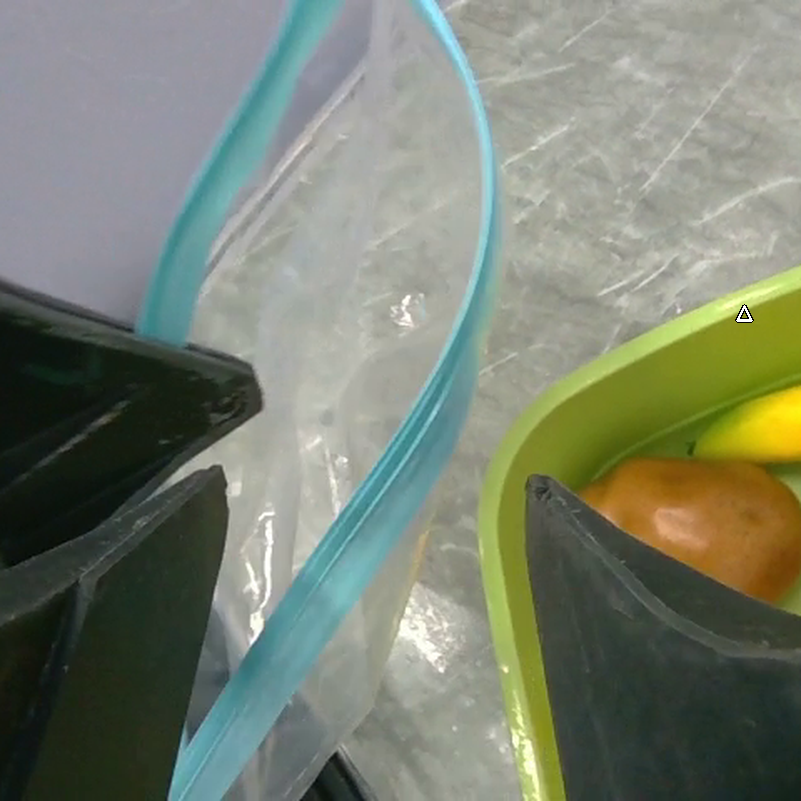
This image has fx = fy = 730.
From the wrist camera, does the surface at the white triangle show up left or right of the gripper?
right
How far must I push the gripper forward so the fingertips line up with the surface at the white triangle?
about 10.3 cm
